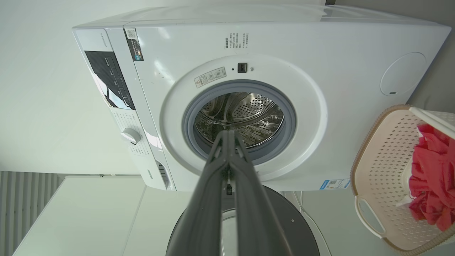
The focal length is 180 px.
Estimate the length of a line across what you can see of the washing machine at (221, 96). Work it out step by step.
Physical size ~ 80.3 cm
Endpoints: (103, 96), (409, 97)
Size in pixels = sqrt((409 - 103)**2 + (97 - 96)**2) = 306 px
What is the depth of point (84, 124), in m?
1.418
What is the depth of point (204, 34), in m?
0.350
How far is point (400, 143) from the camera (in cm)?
45.1
